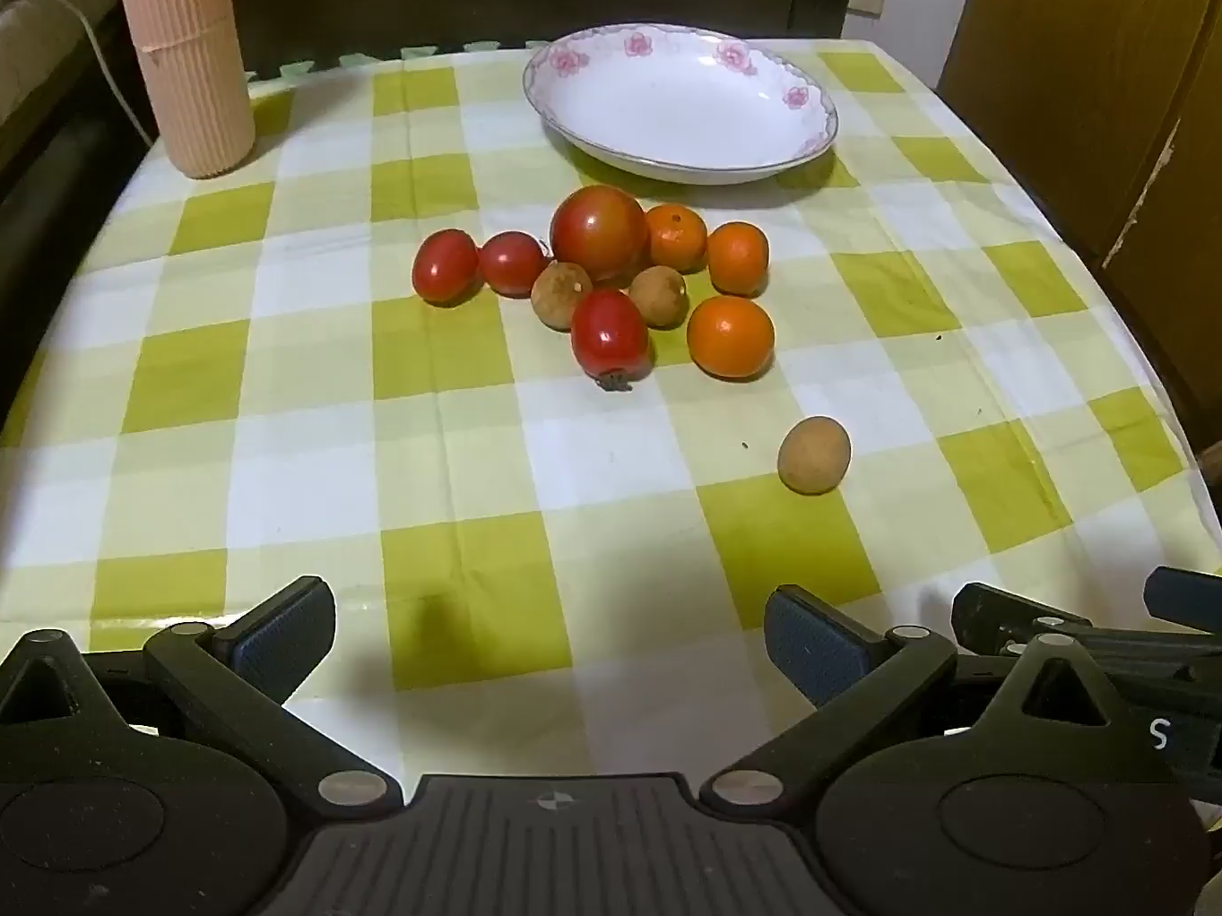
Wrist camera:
Q: Can you estimate how wide the large tomato at (598, 228) actually is in cm?
A: 4.0
Q: Need the closer of the large tomato at (598, 228) and the white floral plate at (668, 102) to the camera.
A: large tomato
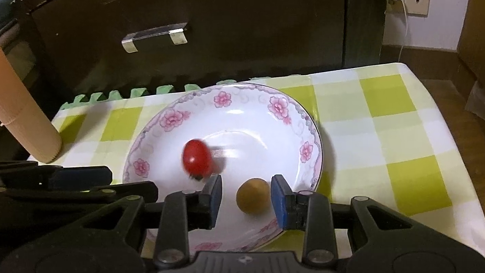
Q: Can you estimate how wide the tomato at (198, 164) actually is in cm?
A: 2.8
Q: Need the closer of the small tan-brown round fruit at (253, 194) and the tomato at (198, 164) to the camera.
A: small tan-brown round fruit
